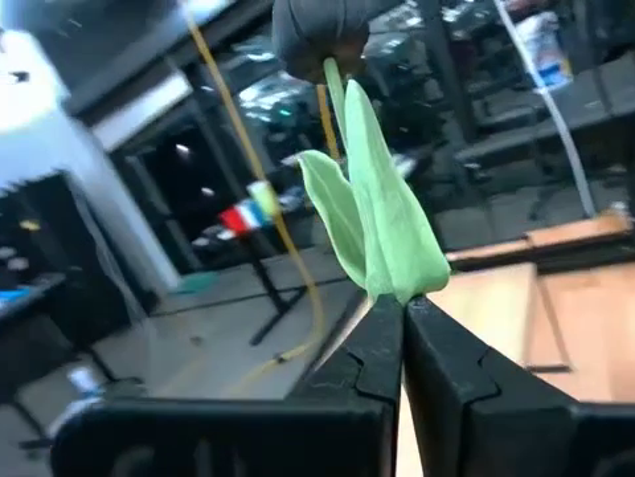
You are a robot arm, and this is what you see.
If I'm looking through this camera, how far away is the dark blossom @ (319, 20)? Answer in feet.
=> 0.4
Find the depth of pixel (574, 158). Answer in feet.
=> 2.9
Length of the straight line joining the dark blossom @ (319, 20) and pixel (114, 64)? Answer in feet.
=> 13.7
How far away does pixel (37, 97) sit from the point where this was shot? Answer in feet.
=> 12.4
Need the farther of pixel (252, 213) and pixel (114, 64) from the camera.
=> pixel (114, 64)
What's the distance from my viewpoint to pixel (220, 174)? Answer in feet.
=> 13.2
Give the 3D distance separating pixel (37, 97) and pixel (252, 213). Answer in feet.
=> 8.7
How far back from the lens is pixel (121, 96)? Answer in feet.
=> 12.6
